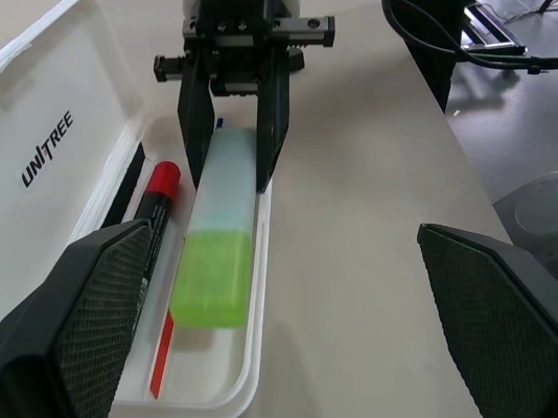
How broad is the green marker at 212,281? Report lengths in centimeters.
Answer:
2.6 centimeters
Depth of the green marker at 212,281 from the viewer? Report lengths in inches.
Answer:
5.7 inches
